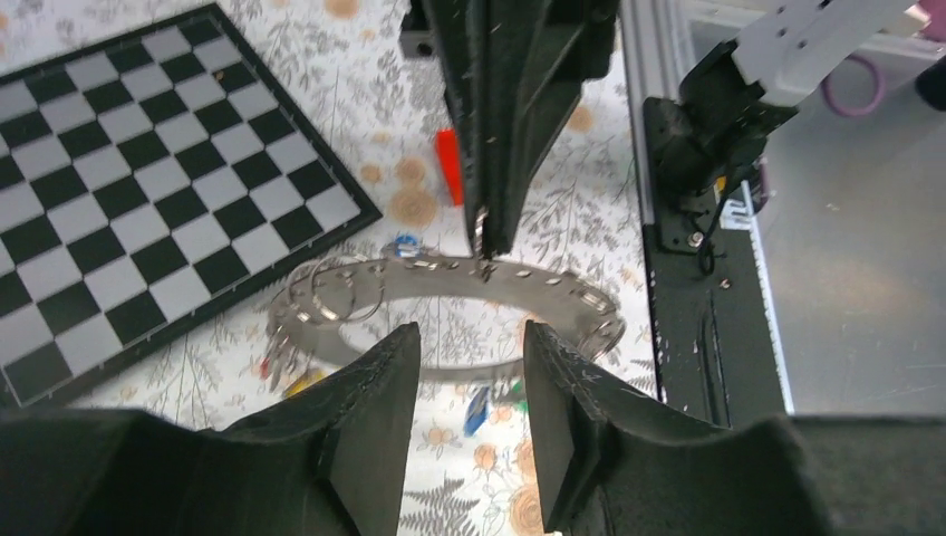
What sign is the chequered board seen at (179, 189)'s horizontal offset from centre if leftward counts as positive, negative or positive?
positive
From the middle of the image, which direction, left or right, should a sideways sweep go so that it meets the chequered board seen at (179, 189) on its way to the border?
left
